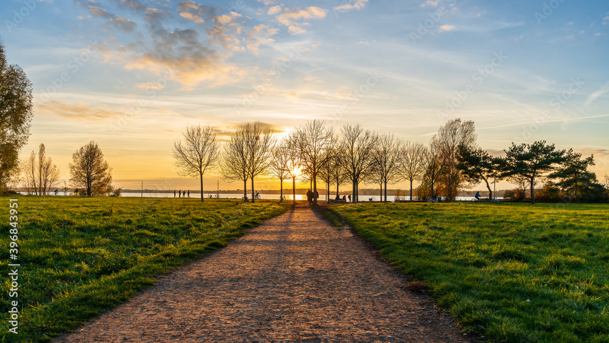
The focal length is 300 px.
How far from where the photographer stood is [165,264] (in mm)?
8367

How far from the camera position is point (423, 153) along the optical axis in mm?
54906

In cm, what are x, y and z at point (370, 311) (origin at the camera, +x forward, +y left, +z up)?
(532, -118, -251)

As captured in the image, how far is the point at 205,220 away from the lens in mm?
17141

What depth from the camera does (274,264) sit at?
8.67 m

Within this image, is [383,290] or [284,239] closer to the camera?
[383,290]

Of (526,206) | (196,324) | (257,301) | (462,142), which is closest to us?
(196,324)

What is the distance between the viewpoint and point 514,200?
5041cm

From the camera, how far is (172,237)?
12.2 metres

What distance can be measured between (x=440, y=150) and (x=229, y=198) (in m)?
39.5

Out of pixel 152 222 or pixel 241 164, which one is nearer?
pixel 152 222

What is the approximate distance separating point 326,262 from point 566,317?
5.57 meters

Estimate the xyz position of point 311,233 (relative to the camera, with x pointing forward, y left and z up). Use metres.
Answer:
(15.12, -0.36, -3.13)

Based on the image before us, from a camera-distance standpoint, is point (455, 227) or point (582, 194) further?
point (582, 194)

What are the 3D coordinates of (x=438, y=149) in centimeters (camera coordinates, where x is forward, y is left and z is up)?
(5366, -2428, 396)

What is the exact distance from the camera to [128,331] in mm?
4500

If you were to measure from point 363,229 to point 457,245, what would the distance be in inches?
214

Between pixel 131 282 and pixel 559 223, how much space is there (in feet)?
60.5

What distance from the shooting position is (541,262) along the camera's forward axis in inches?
321

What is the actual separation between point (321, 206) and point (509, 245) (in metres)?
27.6

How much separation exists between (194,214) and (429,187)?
4693 cm

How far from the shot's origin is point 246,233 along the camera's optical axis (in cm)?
1489

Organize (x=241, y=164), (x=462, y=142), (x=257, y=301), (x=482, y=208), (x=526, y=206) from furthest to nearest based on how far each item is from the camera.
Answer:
(x=462, y=142), (x=241, y=164), (x=526, y=206), (x=482, y=208), (x=257, y=301)
